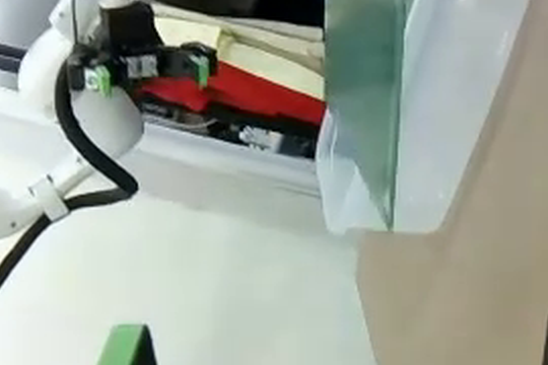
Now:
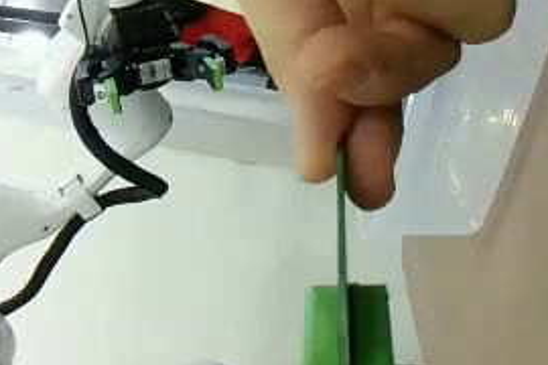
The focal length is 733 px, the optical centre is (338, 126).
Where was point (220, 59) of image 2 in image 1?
[204, 59]
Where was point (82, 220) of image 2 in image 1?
[48, 220]
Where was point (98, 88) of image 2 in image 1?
[89, 74]
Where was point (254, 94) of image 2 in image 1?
[209, 144]
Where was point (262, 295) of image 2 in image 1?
[203, 339]
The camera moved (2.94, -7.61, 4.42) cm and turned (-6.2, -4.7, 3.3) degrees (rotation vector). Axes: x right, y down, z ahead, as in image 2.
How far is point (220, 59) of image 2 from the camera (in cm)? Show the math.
Match in image 1: (204, 59)
Lens distortion: small
Without the rotation = (204, 59) rotated by (6.2, 4.7, -3.3) degrees = (258, -15)
Shift in y = -15 - 59 = -74 px
Pixels from centre = -15 - 126 = -141 px
Depth = (focal length × move down - pixels from centre × move ahead) / shift = (733 × (-7.61) - (-141) × 4.42) / (-74) = (-5578.13 - (-623.22)) / (-74) = -4954.91 / (-74) = 67.0 cm
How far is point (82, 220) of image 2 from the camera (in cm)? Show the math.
Match in image 1: (48, 220)
Lens distortion: too large to triangulate
Depth by eye ≈ 87.0 cm
